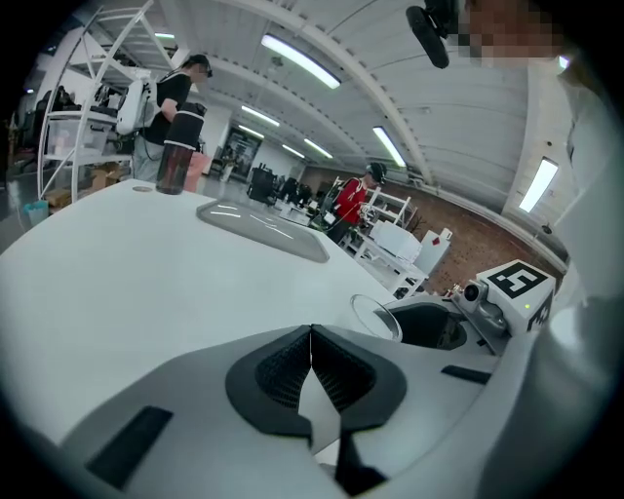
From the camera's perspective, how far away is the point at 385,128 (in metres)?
2.372

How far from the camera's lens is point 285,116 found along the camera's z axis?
3.734m

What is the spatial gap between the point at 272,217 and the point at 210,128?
21.596 ft

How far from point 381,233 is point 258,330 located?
1.562 m

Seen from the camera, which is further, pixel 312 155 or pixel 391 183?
pixel 312 155

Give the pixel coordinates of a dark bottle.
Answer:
[174,163]

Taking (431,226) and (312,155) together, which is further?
(312,155)

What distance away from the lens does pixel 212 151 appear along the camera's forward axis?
4407mm

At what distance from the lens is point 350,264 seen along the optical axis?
51.1 cm

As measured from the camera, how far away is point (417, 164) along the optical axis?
262.3 centimetres

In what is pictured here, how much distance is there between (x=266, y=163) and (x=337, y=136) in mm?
3019

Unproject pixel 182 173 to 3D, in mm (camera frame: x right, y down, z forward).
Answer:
(-362, -216, 312)

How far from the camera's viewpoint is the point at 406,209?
346.7cm

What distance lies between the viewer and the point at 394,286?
1.157 m

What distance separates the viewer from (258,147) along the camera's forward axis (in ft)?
16.322

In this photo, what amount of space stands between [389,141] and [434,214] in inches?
84.79

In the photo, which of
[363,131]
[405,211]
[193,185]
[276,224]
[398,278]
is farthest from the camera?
[405,211]

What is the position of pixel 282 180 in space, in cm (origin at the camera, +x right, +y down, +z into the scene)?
(-108.8, -264.7, 527.6)
